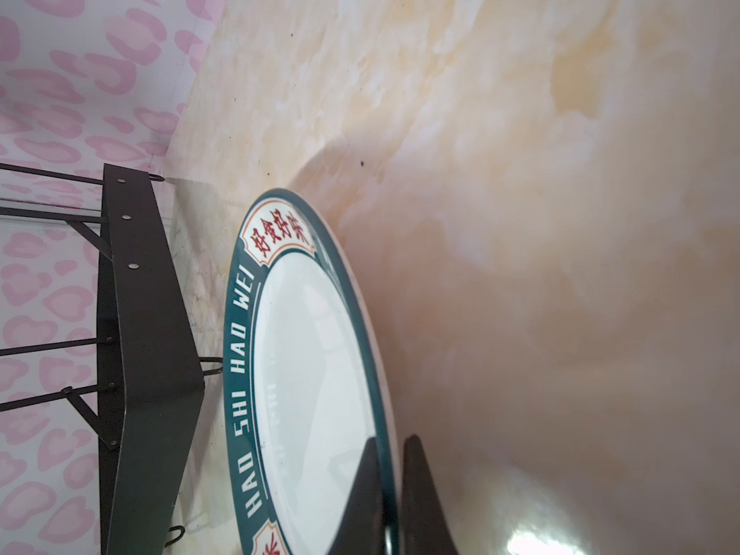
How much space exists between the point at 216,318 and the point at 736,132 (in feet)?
1.118

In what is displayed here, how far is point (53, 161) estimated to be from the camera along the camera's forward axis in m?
0.561

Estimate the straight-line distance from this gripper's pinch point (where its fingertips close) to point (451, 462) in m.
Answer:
0.029

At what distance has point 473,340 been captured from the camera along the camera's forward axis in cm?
10.1

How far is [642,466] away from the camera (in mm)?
68

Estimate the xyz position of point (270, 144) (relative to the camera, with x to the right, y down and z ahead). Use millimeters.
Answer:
(-69, -87, 224)

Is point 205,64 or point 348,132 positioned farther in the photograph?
point 205,64

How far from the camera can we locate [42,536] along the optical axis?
24.90 inches

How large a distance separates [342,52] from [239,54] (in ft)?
0.523

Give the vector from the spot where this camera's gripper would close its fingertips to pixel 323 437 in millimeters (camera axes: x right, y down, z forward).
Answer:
(-28, 23, 61)

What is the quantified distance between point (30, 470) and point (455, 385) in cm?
92.0

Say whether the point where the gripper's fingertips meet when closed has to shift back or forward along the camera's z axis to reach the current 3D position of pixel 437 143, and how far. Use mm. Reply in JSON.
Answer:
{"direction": "forward", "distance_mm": 22}

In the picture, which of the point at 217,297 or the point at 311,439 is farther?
the point at 217,297

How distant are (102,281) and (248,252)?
0.536 metres

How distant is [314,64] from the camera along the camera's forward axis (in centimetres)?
18.2

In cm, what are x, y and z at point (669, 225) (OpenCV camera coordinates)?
(6.8, -1.1, 6.6)

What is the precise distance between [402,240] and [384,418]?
0.233 ft

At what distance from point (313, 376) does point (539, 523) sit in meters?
0.111

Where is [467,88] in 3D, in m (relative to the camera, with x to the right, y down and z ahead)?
(0.034, -0.062, 0.107)

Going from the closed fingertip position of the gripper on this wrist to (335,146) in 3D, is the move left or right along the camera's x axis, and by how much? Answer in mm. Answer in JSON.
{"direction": "left", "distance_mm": 23}

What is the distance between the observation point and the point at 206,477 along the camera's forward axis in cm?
33.2

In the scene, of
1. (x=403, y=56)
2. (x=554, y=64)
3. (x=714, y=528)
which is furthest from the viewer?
(x=403, y=56)

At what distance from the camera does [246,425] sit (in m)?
0.220

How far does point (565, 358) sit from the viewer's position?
0.263ft

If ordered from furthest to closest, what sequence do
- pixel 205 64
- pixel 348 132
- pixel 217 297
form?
pixel 205 64
pixel 217 297
pixel 348 132

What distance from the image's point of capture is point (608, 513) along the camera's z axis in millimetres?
72

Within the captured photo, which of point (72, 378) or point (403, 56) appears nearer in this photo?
point (403, 56)
